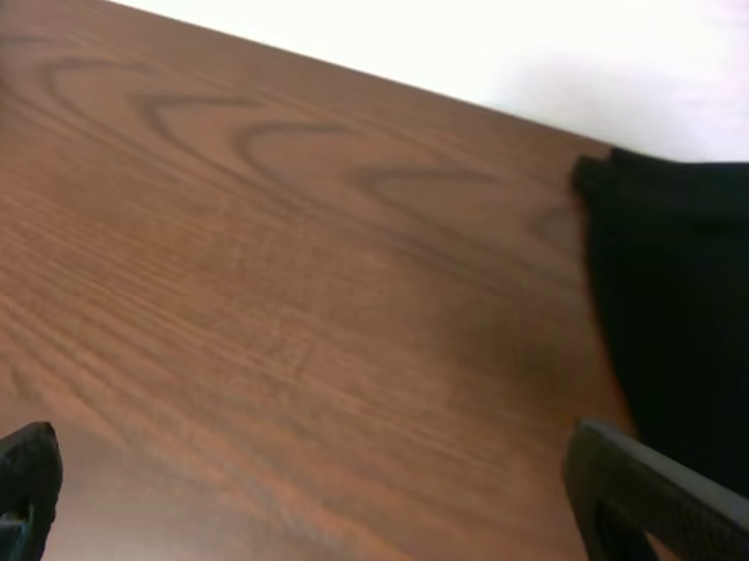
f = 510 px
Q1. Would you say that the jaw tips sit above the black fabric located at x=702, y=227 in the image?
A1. No.

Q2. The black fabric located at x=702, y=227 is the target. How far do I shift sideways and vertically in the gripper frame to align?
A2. Move 0.275 m to the right and 0.046 m down.

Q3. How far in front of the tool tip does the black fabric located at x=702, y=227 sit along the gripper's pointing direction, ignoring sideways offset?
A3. That'd be 0.267 m.

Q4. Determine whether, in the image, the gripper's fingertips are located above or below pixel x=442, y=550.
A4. In the image, the gripper's fingertips are above pixel x=442, y=550.

